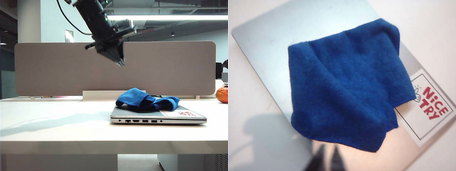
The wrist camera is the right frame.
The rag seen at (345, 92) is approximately 17.1 centimeters in width.
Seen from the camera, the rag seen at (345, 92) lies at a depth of 19.5 centimeters.
